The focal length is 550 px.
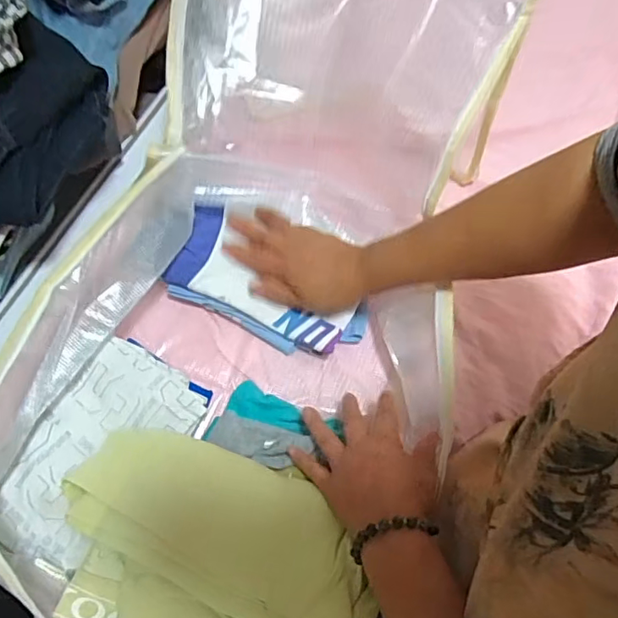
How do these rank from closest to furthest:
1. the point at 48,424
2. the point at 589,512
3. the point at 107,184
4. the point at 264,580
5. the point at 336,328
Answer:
the point at 589,512, the point at 264,580, the point at 48,424, the point at 336,328, the point at 107,184

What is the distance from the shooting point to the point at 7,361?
0.443 meters

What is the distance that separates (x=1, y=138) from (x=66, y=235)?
0.154 metres

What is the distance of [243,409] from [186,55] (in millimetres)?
349

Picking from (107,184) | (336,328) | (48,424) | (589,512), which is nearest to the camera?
(589,512)

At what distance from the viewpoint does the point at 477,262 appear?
46.9cm

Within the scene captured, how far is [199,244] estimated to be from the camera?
591 millimetres

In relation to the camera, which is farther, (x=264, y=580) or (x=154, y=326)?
(x=154, y=326)

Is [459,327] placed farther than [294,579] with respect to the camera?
Yes

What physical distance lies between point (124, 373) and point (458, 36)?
0.420 m

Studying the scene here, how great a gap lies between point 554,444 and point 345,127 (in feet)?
1.787

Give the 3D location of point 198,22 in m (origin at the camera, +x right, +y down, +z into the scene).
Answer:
(-0.110, -0.271, 0.588)

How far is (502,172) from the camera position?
28.06 inches

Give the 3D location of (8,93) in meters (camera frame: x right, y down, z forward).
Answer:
(-0.284, -0.196, 0.545)

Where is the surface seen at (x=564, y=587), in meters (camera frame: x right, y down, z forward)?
(0.107, 0.117, 0.217)

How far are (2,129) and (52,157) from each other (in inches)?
2.00

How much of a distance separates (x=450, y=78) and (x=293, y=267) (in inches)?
8.43

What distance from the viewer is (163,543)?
1.289 feet

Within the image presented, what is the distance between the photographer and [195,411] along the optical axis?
1.717 feet

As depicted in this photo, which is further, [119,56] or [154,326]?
[119,56]

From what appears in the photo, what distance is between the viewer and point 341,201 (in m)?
0.631

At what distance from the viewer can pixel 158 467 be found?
0.446 m

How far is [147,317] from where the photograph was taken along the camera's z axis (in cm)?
59.9
